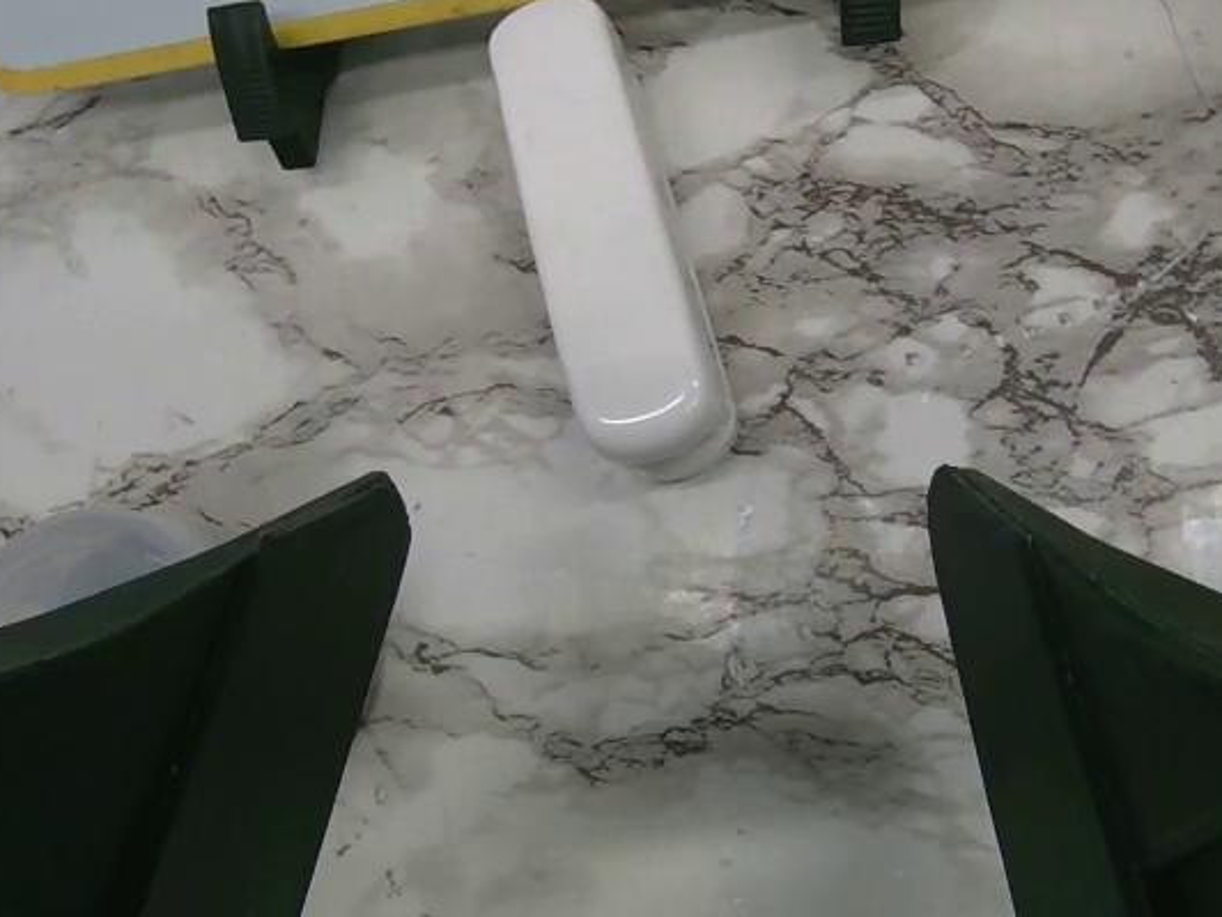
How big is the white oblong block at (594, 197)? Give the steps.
Physical size ≈ 10.7 cm
Edges: (538, 0), (674, 475)
Size in the image = √((674 − 538)² + (475 − 0)²) = 494 px
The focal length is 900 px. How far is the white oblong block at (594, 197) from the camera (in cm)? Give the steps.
Distance = focal length × physical size ÷ size in the image = 900 × 10.7 ÷ 494 = 19.5 cm
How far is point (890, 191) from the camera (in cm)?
21.1
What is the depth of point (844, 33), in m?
0.197
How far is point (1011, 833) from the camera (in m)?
0.113
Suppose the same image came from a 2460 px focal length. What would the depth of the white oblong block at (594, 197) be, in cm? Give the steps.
Distance = focal length × physical size ÷ size in the image = 2460 × 10.7 ÷ 494 = 53.3 cm
